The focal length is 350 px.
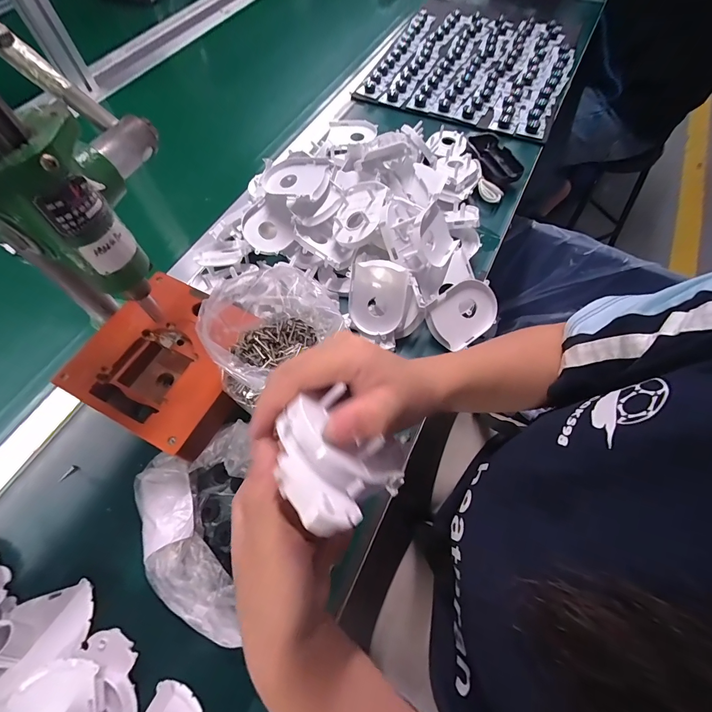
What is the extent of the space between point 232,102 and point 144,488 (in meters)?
1.182

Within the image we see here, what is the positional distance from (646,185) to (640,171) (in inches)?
3.14

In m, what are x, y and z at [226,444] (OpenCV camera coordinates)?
(-0.119, 0.082, 0.327)

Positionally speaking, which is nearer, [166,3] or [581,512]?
[581,512]

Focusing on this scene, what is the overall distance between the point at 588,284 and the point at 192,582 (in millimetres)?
833

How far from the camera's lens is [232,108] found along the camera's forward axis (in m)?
1.087

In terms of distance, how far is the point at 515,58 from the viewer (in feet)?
2.245

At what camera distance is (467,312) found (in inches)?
16.73

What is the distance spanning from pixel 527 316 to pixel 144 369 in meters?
0.812

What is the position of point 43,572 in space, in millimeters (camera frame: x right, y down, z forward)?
(-281, 195, 319)

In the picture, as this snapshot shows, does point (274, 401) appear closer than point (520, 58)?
Yes

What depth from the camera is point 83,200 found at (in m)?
0.208

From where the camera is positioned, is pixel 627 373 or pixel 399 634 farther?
pixel 399 634

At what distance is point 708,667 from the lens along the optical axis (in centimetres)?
14.2

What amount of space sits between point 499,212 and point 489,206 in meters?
0.019

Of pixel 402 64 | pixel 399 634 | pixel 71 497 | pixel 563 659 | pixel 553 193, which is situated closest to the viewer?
pixel 563 659

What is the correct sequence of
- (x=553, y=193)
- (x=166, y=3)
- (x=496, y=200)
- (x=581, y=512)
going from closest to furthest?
1. (x=581, y=512)
2. (x=496, y=200)
3. (x=166, y=3)
4. (x=553, y=193)

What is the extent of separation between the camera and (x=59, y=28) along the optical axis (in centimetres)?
59.2

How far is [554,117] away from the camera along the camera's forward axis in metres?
0.623

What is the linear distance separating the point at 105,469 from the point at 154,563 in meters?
0.121

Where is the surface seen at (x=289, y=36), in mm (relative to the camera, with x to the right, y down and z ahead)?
(-215, -1030, 1143)

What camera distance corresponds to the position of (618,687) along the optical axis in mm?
156

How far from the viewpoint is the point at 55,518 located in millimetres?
345
